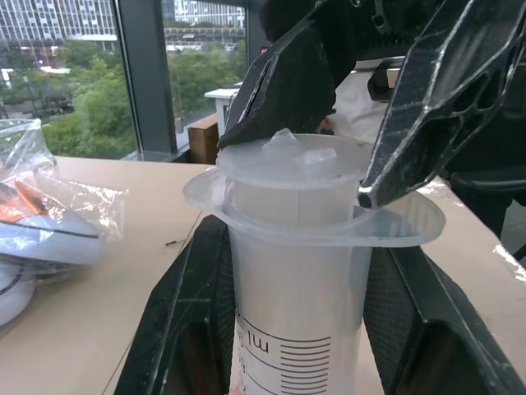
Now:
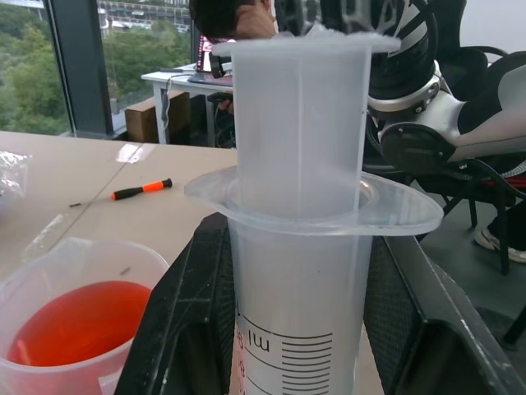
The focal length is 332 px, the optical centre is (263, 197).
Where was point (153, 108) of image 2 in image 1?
[215, 125]
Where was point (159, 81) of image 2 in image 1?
[223, 97]
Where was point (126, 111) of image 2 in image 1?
[190, 129]
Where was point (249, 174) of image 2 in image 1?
moved
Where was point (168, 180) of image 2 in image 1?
hidden
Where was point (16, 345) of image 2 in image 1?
out of view
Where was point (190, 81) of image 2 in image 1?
hidden
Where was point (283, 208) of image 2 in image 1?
moved
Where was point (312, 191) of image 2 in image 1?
moved
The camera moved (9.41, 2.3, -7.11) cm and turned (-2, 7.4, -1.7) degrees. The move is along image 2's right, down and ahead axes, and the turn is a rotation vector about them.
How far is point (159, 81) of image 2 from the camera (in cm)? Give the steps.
Match in image 1: (223, 97)
Lens distortion: small
With the camera's turn undone = (223, 97) rotated by (2, -7.4, 1.7) degrees = (181, 80)
Parallax in x = 181 - 159 = 22 px
Pixels from centre = 181 - 263 = -82 px
Depth = (focal length * move right - pixels from centre * move ahead) / parallax = (332 * 9.41 - (-82) * (-7.11)) / 22 = (3124.12 - 583.02) / 22 = 2541.1 / 22 = 115.5 cm
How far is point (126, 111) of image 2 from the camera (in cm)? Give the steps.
Match in image 1: (190, 129)
Lens distortion: small
With the camera's turn undone = (190, 129) rotated by (2, -7.4, 1.7) degrees = (145, 111)
Parallax in x = 145 - 126 = 19 px
Pixels from centre = 145 - 263 = -118 px
Depth = (focal length * move right - pixels from centre * move ahead) / parallax = (332 * 9.41 - (-118) * (-7.11)) / 19 = (3124.12 - 838.98) / 19 = 2285.14 / 19 = 120.3 cm
